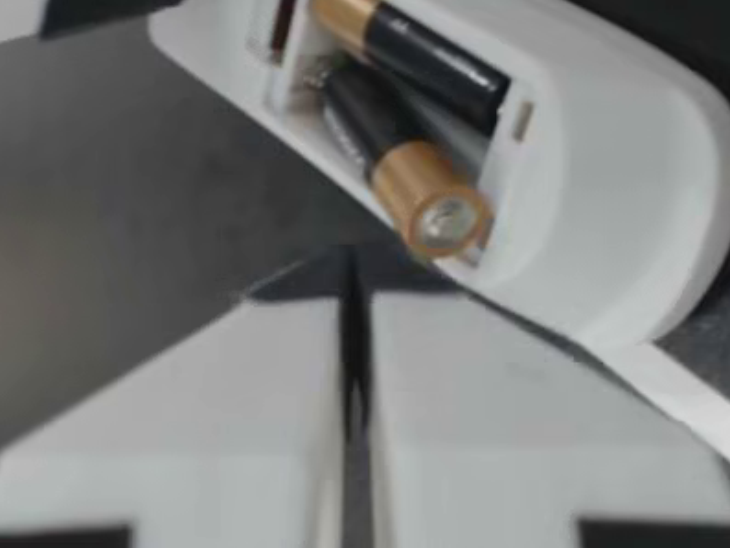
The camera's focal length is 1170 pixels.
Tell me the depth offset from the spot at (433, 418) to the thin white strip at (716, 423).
4.6 inches
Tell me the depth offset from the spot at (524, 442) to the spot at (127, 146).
9.8 inches
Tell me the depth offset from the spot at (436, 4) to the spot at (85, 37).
5.4 inches
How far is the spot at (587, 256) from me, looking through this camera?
7.2 inches
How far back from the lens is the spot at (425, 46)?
7.7 inches
